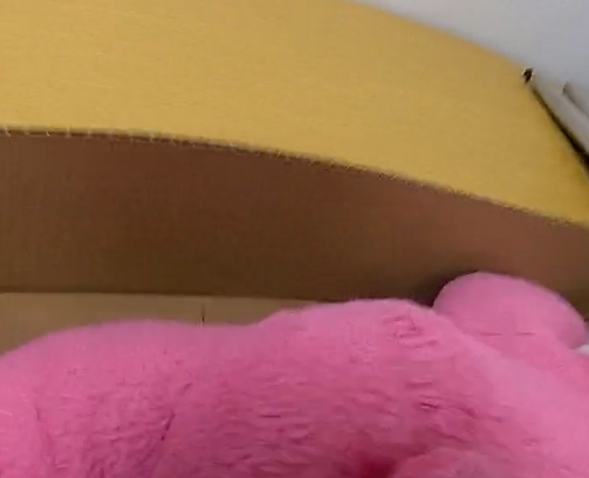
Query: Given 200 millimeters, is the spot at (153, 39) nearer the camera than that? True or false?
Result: False
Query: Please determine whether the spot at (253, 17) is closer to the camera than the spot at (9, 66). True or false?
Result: False
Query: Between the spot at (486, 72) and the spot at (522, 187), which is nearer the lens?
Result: spot at (522, 187)
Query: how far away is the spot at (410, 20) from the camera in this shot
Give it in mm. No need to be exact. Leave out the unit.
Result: 518
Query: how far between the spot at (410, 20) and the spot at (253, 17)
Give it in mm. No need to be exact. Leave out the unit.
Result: 180
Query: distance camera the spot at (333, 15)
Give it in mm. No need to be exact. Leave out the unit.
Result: 493
